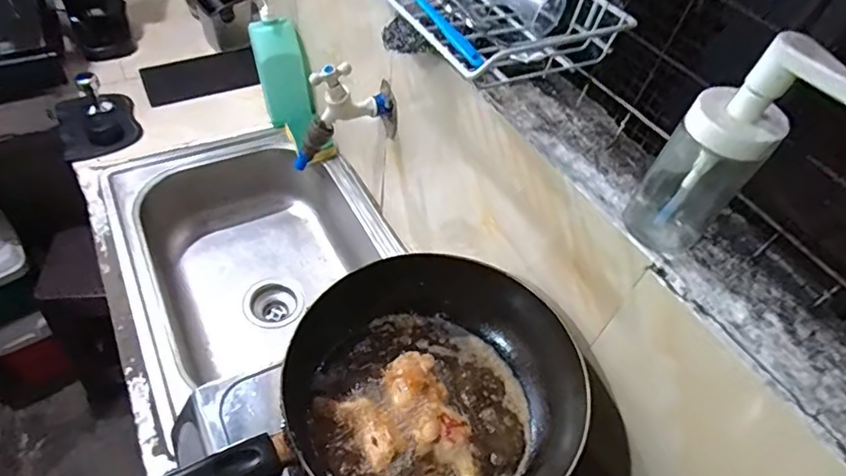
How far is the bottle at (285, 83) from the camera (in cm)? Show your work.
Opposite edges: (268, 19), (300, 148)
Real size ~ 25.8 cm
Size in the image = sqrt((300 - 268)**2 + (148 - 19)**2) = 133 px
Focal length ~ 520 px
Depth = focal length * real size / size in the image = 520 * 25.8 / 133 = 100.9 cm
